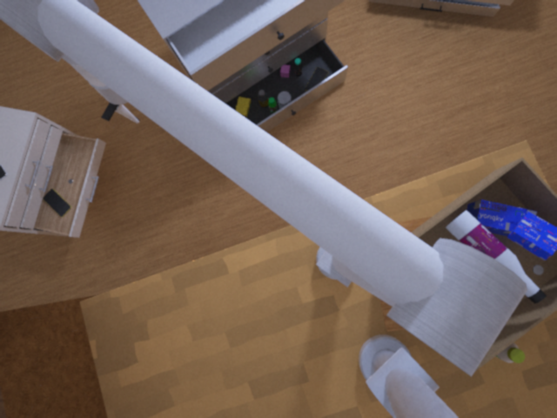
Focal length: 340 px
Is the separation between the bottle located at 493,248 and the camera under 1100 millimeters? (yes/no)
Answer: Yes.
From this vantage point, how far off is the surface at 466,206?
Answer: 902 millimeters.
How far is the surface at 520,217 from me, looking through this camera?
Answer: 819 millimeters.
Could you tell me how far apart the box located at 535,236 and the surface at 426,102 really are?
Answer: 1331 millimeters.
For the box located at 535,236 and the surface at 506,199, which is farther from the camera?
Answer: The surface at 506,199.
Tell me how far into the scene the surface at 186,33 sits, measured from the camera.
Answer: 1390 millimeters.
